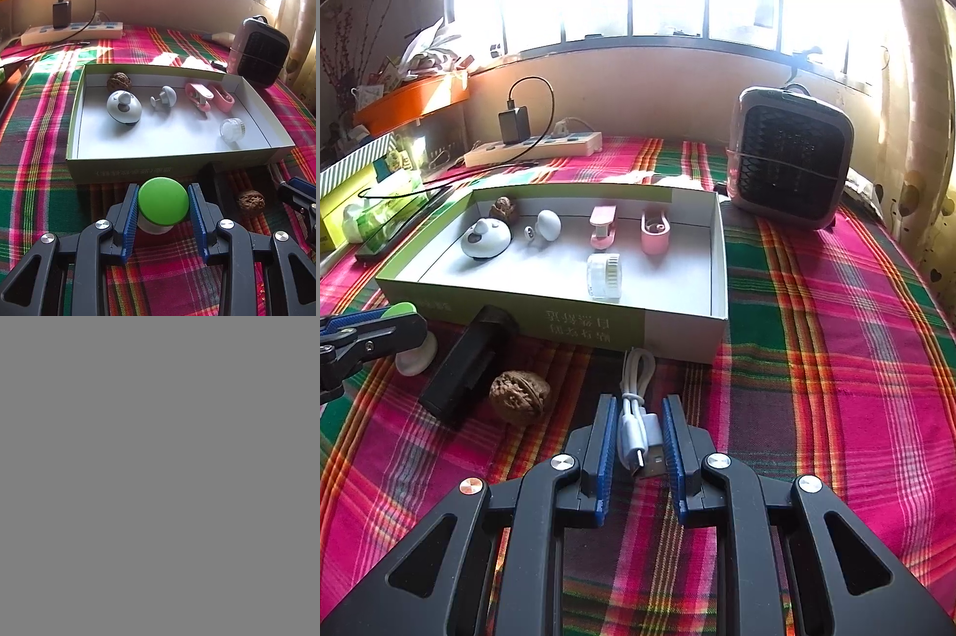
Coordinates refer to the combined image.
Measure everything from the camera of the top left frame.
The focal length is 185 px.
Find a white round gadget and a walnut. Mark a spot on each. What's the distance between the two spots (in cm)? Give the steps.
White round gadget: pixel (123, 108), depth ≈ 18.4 cm
Walnut: pixel (119, 82), depth ≈ 20.5 cm
Gap across the image ≈ 3.7 cm
Depth gap = 20.5 - 18.4 = 2.1 cm
Distance = √(gap across the image² + depth gap²) = √(3.7² + 2.1²) = 4.3 cm
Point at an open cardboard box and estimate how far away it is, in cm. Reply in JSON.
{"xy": [164, 170], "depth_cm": 14.7}
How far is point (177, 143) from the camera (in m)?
0.195
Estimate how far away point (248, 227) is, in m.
0.146
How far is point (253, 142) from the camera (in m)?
0.221
